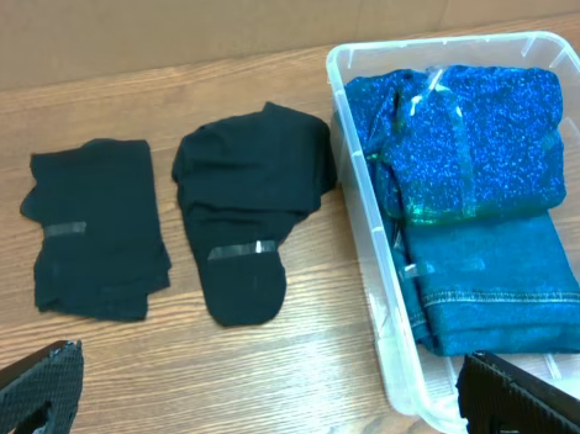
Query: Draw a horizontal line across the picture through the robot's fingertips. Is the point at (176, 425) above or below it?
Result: below
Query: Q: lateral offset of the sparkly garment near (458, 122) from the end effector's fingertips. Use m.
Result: right by 0.178 m
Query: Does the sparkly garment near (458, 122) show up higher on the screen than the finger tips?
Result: yes
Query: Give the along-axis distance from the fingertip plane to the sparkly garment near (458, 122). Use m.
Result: 0.319 m
